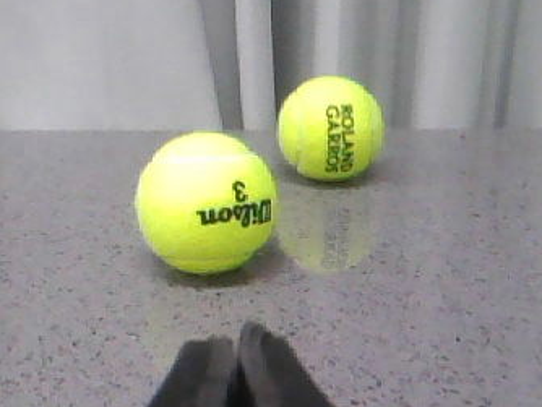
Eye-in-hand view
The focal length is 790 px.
Prompt: I need the actual distance from point (219, 59) to point (88, 29), not the on-screen one. (in centimeters)
Response: about 10.7 centimeters

Prompt: Compute the depth of point (520, 60) in camera coordinates. (in centimeters)
Response: about 67.2 centimeters

Prompt: Give me the depth of point (531, 245). (in centimeters)
Response: about 42.5 centimeters

Prompt: What's nearer the camera in this picture, point (417, 342) or point (219, 59)?
Response: point (417, 342)

Prompt: How far away does point (88, 29) sit from the point where this was shot in centimeters?
Response: about 62.4 centimeters

Prompt: How much more remote from the camera is point (205, 29) than point (73, 307) in centimeters?
Response: about 27.8 centimeters

